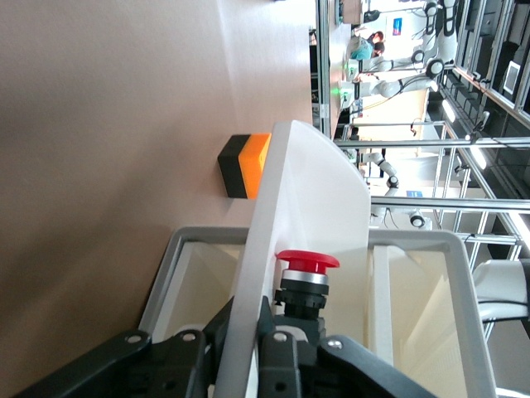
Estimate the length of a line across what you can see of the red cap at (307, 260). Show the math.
Physical size ≈ 1.1 cm
Edges: (306, 271), (309, 251)
Size in pixels = √((309 − 306)² + (271 − 251)²) = 20 px
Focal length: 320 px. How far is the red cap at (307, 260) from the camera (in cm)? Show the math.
Distance from the camera = focal length × physical size ÷ size in pixels = 320 × 1.1 ÷ 20 = 17.6 cm
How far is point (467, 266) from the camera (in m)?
0.273
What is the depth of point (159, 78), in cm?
32.2
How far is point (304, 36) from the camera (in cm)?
106.1
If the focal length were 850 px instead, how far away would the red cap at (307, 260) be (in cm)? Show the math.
Distance from the camera = focal length × physical size ÷ size in pixels = 850 × 1.1 ÷ 20 = 46.8 cm
